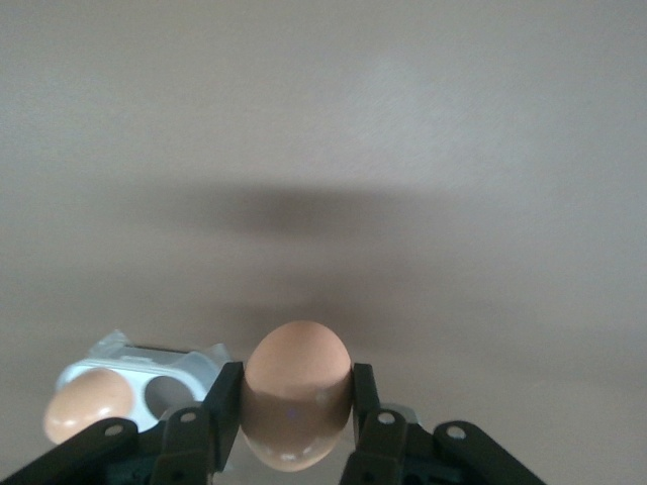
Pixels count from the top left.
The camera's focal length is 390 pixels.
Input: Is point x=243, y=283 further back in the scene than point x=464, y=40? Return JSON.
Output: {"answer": true}
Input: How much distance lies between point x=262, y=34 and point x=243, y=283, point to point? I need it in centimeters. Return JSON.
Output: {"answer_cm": 16.0}
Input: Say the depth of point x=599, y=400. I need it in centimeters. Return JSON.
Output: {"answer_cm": 26.1}
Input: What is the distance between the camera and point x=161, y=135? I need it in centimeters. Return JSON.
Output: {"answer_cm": 25.7}
